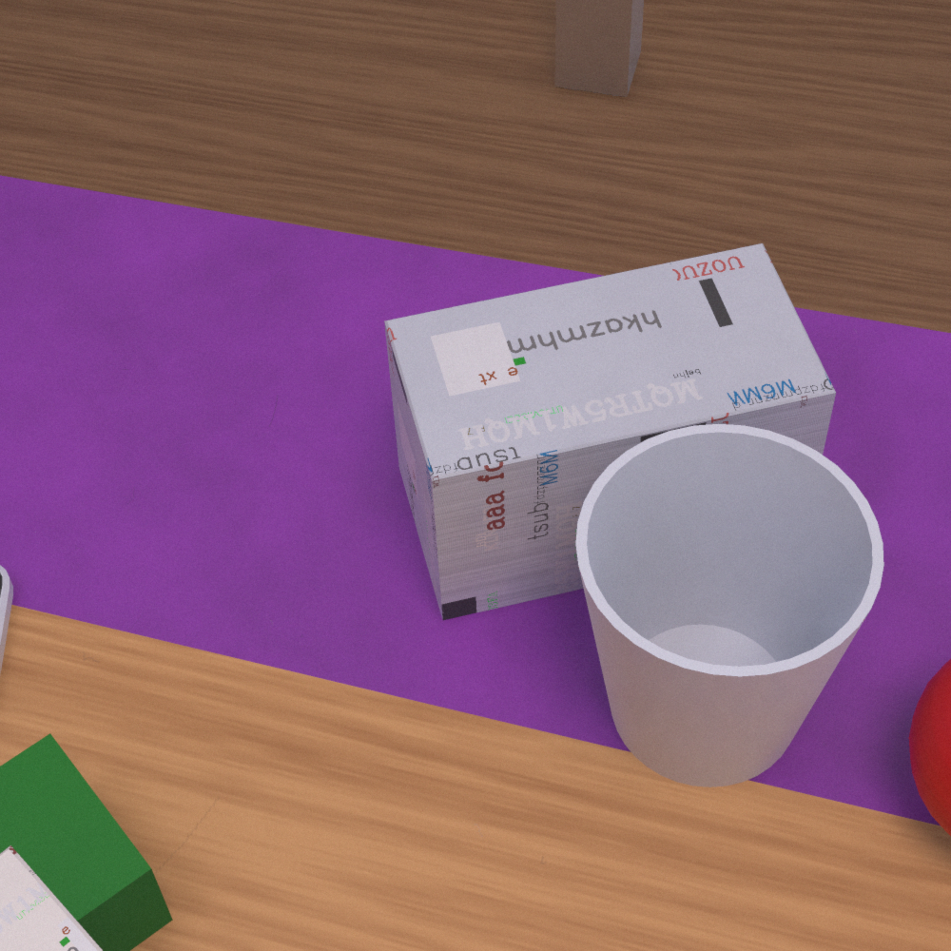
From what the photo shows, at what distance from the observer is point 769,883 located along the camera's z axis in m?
0.512

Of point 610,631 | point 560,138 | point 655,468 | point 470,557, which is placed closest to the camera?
point 610,631

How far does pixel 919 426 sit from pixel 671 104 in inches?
50.84

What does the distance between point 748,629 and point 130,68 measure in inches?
59.39

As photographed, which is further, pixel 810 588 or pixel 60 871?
pixel 810 588

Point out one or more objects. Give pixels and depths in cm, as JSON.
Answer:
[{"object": "cup", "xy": [724, 591], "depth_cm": 54.8}]

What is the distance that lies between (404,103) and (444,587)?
4.516ft

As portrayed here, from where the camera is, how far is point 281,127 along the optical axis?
6.041 feet

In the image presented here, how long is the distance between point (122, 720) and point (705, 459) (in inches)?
7.85

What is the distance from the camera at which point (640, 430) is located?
0.516 m

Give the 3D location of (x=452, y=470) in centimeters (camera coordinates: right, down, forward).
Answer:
(-0.7, -0.2, 50.9)

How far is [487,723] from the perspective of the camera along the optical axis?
1.790ft

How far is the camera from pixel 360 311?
0.652m

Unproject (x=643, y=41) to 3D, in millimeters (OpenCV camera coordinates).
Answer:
(183, -473, 1909)

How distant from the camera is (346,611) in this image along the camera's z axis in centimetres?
57.3

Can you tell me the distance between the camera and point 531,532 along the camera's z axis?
0.542 m

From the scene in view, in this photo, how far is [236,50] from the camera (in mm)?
1918

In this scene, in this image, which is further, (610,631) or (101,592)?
(101,592)
